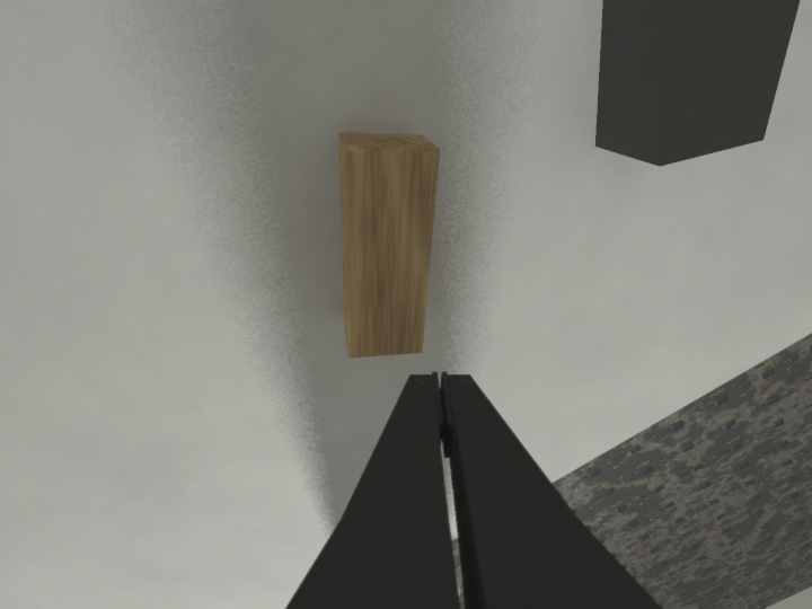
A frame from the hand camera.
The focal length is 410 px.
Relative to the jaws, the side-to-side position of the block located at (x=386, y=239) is 1.3 centimeters left.
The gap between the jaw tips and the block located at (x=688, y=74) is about 12.2 centimeters.
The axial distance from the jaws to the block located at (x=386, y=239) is 6.3 centimeters.
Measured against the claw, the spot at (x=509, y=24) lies right.
